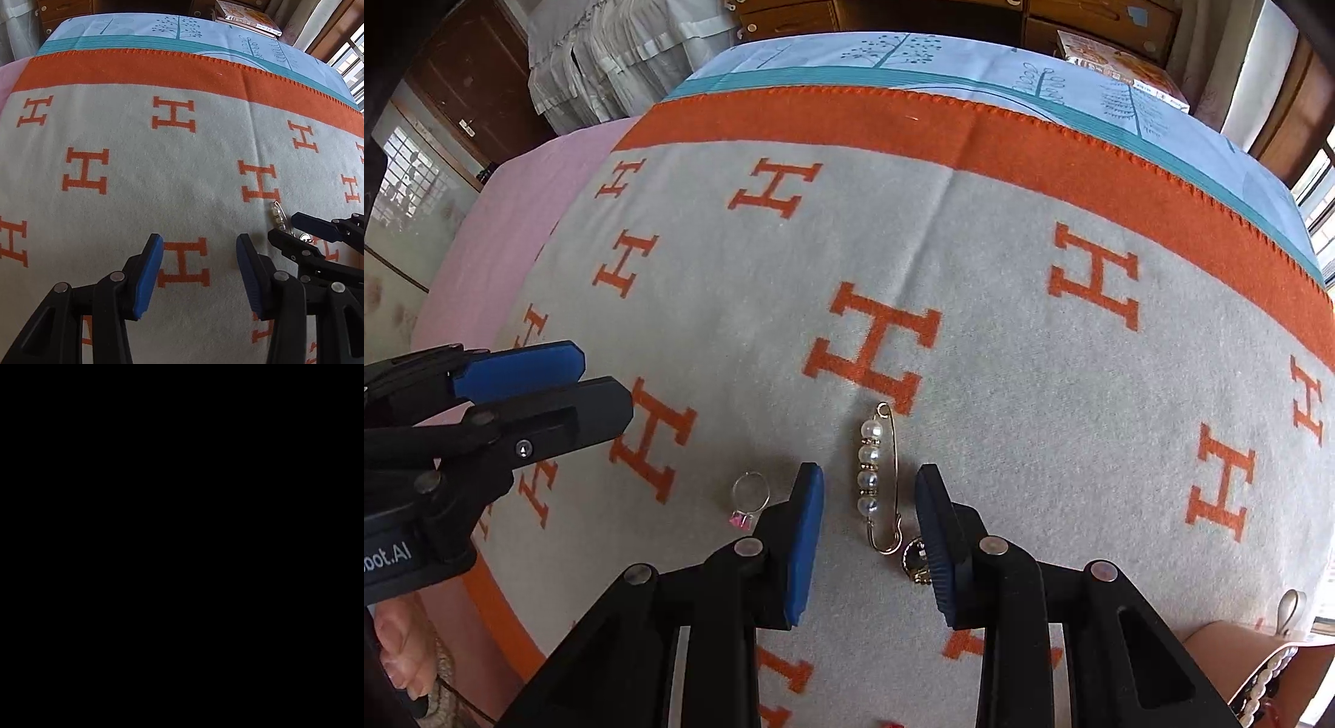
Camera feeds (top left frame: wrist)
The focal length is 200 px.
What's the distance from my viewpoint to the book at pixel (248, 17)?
52 centimeters, roughly.
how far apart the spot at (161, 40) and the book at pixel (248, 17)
About 55 centimeters, straight-line.
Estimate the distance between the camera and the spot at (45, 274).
Depth: 14 centimeters.
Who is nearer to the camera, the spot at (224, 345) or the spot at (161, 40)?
The spot at (224, 345).
